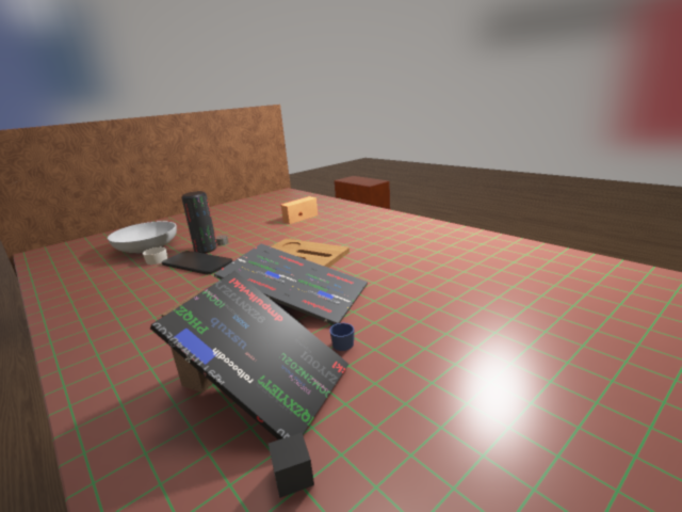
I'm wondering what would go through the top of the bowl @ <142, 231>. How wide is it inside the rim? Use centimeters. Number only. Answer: 14.7
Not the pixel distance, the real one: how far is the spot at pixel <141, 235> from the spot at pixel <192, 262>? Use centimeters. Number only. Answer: 27.5
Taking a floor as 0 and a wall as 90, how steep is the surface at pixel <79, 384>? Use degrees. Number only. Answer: 0
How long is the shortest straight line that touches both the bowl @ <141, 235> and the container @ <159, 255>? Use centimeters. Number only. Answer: 1.7
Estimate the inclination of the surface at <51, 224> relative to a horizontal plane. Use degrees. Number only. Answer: 90
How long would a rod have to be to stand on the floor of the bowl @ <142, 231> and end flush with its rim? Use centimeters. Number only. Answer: 4.1
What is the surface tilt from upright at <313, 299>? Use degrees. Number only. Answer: 75
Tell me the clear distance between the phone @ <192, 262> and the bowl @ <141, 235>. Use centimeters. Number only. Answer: 6.3
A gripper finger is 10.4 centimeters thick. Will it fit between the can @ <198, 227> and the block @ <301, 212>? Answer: Yes.
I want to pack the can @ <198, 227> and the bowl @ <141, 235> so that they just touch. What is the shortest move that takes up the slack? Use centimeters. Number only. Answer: 6.4
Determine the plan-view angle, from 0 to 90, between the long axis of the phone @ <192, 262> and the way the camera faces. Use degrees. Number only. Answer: 59
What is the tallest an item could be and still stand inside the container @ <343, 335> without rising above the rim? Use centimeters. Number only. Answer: 1.8
